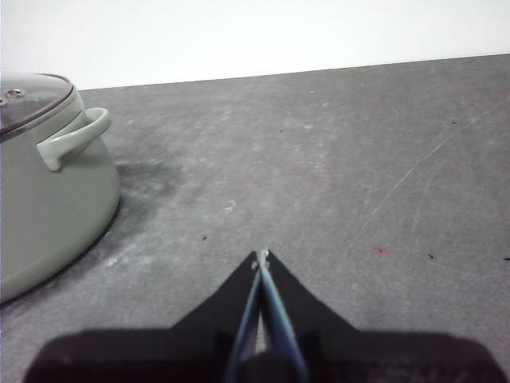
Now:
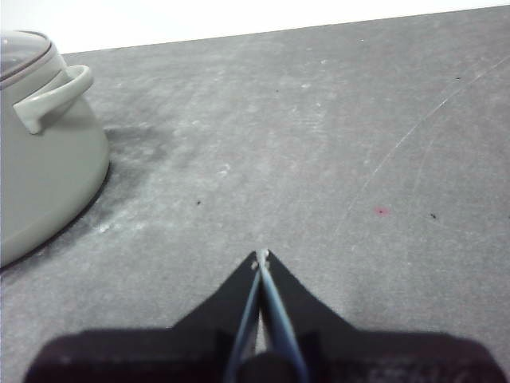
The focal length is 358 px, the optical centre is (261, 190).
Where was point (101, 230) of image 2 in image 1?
[110, 264]
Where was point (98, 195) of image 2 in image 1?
[108, 229]
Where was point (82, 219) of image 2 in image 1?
[91, 252]
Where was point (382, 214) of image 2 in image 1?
[381, 253]
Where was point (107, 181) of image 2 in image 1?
[117, 215]
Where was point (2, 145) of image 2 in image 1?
[23, 181]
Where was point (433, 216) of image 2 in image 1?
[431, 256]
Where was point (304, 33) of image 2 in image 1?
[307, 76]
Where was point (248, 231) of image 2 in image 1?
hidden
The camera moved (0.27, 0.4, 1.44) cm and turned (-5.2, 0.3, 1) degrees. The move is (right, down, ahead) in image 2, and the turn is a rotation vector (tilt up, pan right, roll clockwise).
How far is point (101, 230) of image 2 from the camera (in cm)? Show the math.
Match in image 1: (110, 264)
Lens distortion: small
Corrected for the turn = (110, 264) rotated by (5.2, -0.3, -1) degrees = (111, 233)
Parallax in x = 111 - 101 = 10 px
Pixels from centre = 111 - 261 = -150 px
Depth = (focal length × move right - pixels from centre × move ahead) / parallax = (358 × 0.27 - (-150) × 1.44) / 10 = (96.66 - (-216)) / 10 = 312.66 / 10 = 31.3 cm
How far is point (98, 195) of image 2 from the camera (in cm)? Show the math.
Match in image 1: (108, 229)
Lens distortion: small
Corrected for the turn = (108, 229) rotated by (5.2, -0.3, -1) degrees = (107, 199)
Parallax in x = 107 - 98 = 9 px, too small to triangulate
Estimated depth ≈ 36.5 cm
